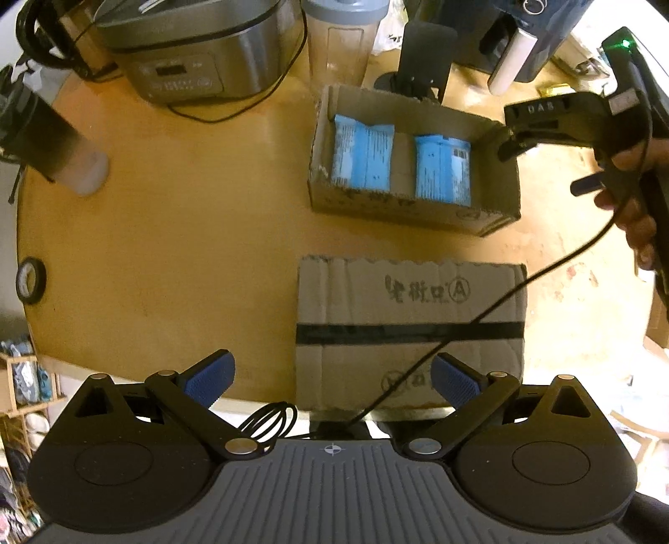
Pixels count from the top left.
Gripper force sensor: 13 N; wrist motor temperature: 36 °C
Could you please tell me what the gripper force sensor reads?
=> It reads 13 N.
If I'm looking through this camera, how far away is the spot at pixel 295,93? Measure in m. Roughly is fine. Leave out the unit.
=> 0.36
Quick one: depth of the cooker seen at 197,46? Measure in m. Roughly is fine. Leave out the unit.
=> 0.21
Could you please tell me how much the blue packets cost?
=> I can't tell that from the photo.
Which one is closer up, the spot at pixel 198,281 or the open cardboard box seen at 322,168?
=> open cardboard box seen at 322,168
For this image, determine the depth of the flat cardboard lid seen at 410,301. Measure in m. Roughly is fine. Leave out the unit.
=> 0.25
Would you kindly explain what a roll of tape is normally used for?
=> It is normally used for sticking, sealing or wrapping things.
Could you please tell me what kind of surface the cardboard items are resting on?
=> A light brown tabletop.
